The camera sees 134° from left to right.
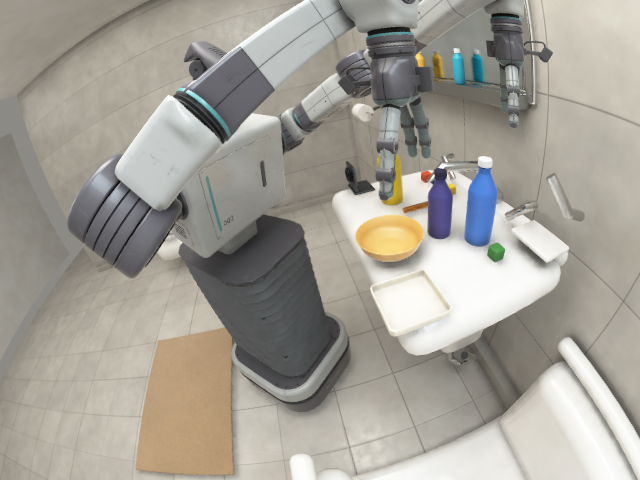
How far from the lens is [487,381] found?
101.3 cm

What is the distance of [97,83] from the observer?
5.479 feet

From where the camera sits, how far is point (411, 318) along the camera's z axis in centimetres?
48.9

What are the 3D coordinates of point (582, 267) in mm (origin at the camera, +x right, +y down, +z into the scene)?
(728, 76, 504)

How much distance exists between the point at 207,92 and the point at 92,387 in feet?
7.50

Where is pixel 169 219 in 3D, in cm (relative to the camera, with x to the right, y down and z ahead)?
(-14.0, -1.9, 22.7)

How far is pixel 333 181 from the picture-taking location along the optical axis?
2740 mm

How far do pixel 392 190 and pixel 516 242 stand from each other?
514 mm

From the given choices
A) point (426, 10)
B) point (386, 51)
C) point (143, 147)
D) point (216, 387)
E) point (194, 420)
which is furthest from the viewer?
point (216, 387)

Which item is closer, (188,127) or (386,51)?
(188,127)

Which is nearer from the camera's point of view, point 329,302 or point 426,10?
point 426,10

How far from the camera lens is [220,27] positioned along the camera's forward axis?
5.687 feet

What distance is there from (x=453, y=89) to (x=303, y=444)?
1554 millimetres

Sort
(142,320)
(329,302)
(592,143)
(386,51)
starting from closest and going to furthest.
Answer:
1. (386,51)
2. (592,143)
3. (329,302)
4. (142,320)

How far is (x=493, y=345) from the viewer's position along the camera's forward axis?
1045 mm

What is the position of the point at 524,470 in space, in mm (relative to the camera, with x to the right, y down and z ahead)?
(769, 867, 547)

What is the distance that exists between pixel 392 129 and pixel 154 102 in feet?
8.44

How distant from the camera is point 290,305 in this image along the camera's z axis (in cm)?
85.1

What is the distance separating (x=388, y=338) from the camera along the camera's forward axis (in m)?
1.38

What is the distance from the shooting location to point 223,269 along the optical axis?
2.501ft

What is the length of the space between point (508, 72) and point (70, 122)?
3.33m

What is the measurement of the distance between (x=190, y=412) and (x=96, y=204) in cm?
145.3

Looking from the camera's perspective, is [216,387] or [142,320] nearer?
[216,387]
